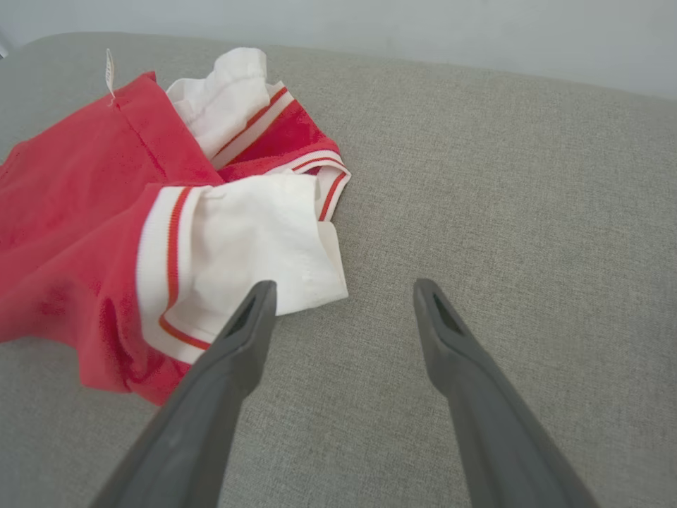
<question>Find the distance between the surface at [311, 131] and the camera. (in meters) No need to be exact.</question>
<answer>0.25</answer>
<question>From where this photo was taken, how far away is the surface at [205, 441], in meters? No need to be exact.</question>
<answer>0.06</answer>
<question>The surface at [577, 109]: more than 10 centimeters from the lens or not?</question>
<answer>Yes.</answer>
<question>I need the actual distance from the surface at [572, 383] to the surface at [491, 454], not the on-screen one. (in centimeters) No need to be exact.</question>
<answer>14</answer>
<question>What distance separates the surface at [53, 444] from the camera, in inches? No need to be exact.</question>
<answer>8</answer>
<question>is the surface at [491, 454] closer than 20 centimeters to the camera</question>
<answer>Yes.</answer>
